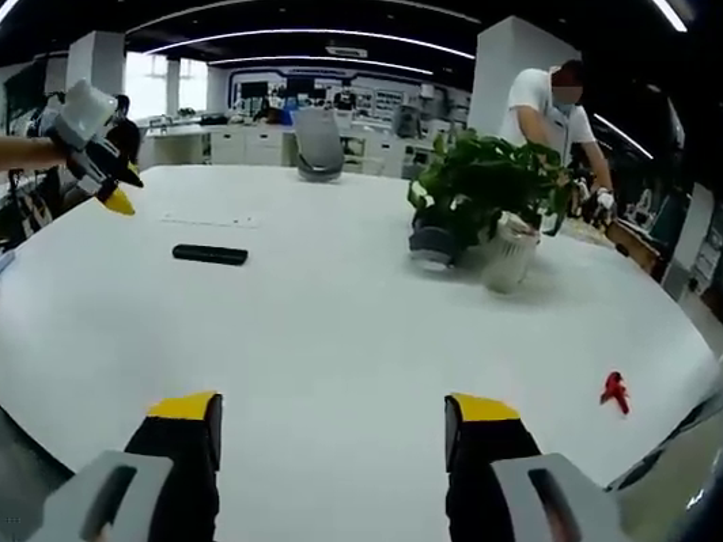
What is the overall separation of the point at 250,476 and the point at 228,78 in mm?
6235

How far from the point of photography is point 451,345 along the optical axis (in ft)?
1.245

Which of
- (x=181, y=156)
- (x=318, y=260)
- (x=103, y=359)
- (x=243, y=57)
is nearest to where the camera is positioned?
(x=103, y=359)

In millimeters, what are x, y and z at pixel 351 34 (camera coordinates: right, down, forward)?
(-58, -4036, 3667)

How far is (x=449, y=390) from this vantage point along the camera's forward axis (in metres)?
0.313

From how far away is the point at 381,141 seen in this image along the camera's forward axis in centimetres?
248.5

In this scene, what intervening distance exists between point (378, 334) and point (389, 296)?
0.301ft

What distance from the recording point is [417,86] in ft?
14.488

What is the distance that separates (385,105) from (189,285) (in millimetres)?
5282

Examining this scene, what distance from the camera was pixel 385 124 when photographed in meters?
3.184

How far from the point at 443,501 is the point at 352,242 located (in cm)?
49.9

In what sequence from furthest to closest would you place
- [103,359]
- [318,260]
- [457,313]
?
[318,260] > [457,313] > [103,359]

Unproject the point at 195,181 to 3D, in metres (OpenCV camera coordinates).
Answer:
(-0.586, -0.322, 0.860)

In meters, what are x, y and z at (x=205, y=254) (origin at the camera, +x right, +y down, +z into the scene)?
(-0.280, -0.029, 0.463)

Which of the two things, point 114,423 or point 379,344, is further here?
point 379,344

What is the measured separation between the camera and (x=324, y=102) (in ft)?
15.140

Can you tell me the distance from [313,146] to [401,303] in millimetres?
1374

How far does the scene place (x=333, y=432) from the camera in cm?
25.0

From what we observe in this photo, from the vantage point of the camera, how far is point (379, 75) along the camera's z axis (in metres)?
4.401

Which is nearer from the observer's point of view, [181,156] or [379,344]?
[379,344]

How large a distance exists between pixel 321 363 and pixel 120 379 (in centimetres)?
25.2

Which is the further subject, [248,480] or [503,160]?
[503,160]

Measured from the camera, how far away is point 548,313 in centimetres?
47.8
